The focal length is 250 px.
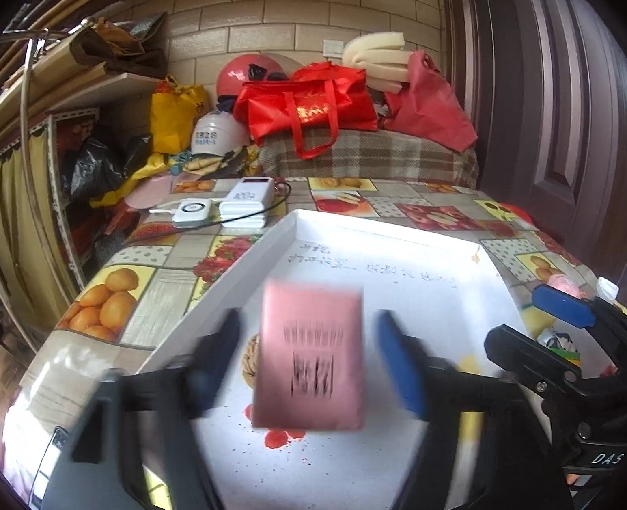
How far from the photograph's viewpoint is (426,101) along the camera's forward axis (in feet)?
1.996

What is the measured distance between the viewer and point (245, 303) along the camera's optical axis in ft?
0.716

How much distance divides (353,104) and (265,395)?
71.2 centimetres

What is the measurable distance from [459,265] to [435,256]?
37 mm

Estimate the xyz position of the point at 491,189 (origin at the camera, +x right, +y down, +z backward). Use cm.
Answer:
(66.4, -24.4, -73.7)

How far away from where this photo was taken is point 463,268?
274 millimetres

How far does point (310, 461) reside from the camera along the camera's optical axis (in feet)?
0.348

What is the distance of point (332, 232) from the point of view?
30.5 centimetres

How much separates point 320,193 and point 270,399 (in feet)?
1.504

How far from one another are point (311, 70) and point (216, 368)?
31.59 inches

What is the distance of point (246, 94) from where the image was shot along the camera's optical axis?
588 millimetres

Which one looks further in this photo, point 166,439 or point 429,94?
point 429,94

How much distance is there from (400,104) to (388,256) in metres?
0.672

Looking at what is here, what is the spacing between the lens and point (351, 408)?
0.081 meters

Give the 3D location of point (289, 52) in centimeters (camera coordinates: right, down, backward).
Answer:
(-8.9, -80.9, -76.0)

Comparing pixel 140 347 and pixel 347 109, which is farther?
pixel 347 109

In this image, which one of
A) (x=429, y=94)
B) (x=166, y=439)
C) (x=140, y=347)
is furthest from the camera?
(x=429, y=94)

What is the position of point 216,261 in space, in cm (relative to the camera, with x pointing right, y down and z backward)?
(-11.4, 0.8, -28.0)

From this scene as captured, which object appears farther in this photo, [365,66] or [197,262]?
[365,66]

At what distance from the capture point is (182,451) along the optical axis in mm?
38

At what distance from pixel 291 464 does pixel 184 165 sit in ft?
2.698

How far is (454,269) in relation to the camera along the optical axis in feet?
0.912

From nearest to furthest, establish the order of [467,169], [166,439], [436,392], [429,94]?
[166,439], [436,392], [429,94], [467,169]
